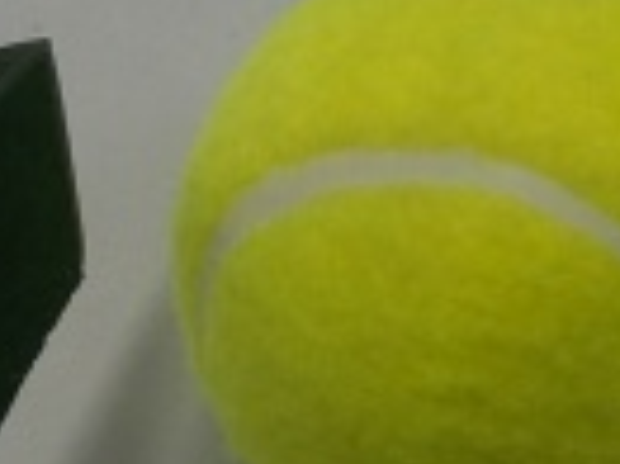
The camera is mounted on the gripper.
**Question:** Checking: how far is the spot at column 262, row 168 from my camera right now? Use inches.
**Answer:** Close to 3.3 in.

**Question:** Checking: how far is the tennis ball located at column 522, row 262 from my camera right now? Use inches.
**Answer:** Close to 2.9 in.

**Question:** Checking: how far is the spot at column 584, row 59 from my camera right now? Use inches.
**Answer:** Close to 3.0 in.

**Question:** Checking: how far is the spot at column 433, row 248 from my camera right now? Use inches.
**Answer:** Close to 2.9 in.

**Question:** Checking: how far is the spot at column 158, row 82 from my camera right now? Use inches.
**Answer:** Close to 5.7 in.

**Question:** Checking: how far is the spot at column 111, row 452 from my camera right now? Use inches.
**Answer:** Close to 5.1 in.

